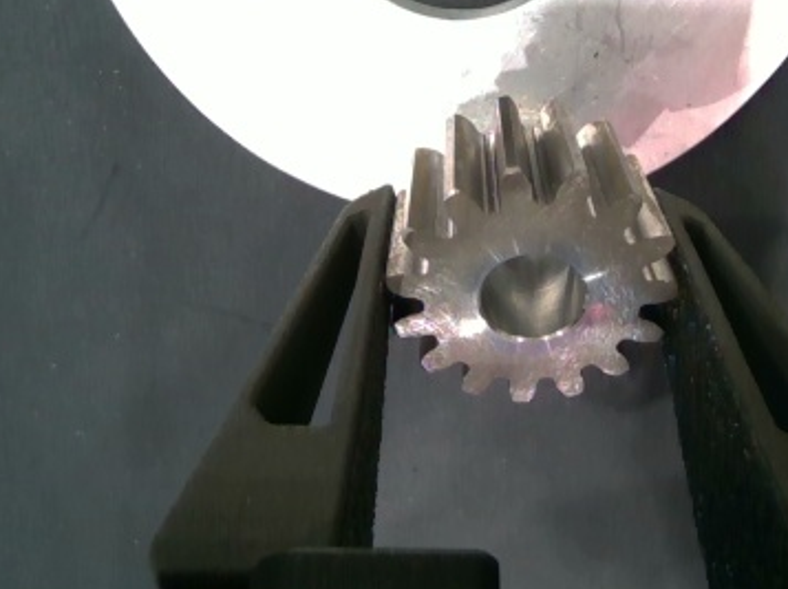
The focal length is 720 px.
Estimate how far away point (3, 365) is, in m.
0.198
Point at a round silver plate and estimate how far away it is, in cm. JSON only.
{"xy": [329, 69], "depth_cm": 14.2}
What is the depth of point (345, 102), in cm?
14.5
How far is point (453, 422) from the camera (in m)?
0.201
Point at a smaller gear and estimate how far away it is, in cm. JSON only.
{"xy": [530, 237], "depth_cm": 9.9}
